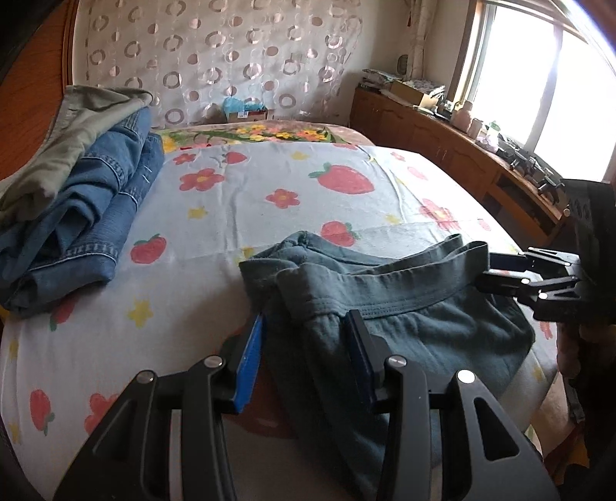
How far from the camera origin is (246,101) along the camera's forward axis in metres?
1.60

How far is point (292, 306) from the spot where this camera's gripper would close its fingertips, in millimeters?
19

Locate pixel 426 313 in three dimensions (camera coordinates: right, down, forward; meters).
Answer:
(0.084, 0.040, 0.147)

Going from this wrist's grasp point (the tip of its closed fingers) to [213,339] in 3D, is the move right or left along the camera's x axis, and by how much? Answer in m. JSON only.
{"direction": "left", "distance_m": 0.056}

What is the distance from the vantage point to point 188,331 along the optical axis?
0.13 m

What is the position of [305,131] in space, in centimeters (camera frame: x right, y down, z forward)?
(-0.1, -70.3, 120.3)

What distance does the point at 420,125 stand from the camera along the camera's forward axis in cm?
131.0

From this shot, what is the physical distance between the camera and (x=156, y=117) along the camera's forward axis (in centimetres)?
137.5

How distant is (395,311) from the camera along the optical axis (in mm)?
142

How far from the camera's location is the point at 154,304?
0.14m

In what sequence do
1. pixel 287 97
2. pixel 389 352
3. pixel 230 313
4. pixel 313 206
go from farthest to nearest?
pixel 287 97 → pixel 313 206 → pixel 230 313 → pixel 389 352

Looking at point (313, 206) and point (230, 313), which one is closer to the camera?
point (230, 313)

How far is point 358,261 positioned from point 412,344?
0.08 metres

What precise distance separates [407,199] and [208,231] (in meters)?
0.24

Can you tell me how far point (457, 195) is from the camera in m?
0.34

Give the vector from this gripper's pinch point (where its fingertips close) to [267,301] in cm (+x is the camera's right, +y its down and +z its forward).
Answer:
(-2.2, -0.9, 0.1)

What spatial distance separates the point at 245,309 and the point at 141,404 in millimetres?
101

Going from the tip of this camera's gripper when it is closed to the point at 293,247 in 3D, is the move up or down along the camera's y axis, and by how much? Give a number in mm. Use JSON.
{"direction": "up", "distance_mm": 40}

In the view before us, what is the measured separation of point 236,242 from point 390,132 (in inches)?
72.97

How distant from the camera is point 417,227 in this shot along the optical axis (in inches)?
9.65

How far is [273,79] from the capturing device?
59.96 inches

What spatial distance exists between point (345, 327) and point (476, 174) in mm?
1425

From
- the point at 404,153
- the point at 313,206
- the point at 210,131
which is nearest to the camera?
the point at 313,206

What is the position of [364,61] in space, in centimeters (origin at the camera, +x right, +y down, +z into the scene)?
(53.6, -177.0, 156.6)

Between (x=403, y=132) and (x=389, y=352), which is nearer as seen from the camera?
(x=389, y=352)

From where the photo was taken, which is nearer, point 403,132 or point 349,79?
point 403,132

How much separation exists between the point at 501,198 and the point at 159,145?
1432 mm
